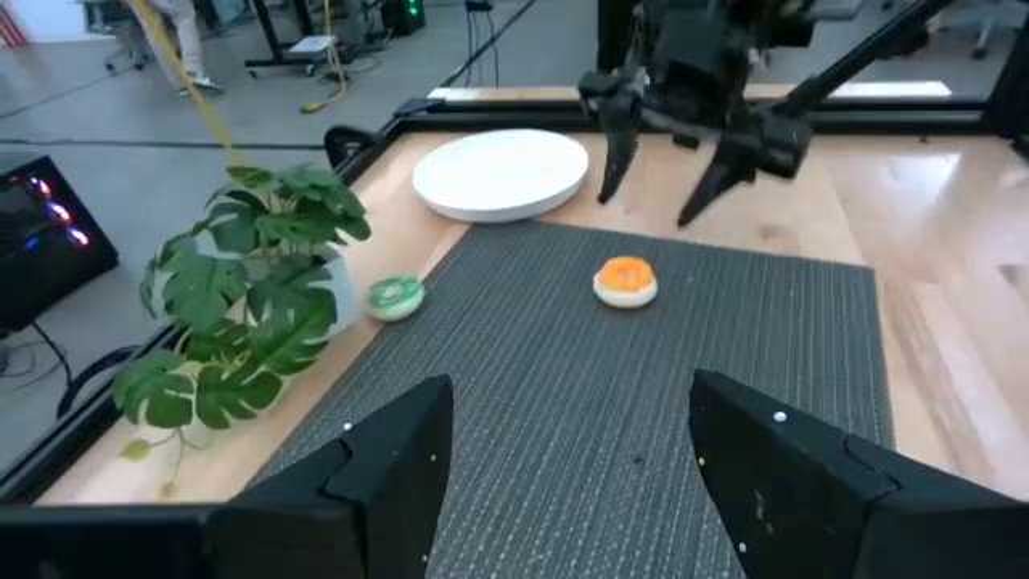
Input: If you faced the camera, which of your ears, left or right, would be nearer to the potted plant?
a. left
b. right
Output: b
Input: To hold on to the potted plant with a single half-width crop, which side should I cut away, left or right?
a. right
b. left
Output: a
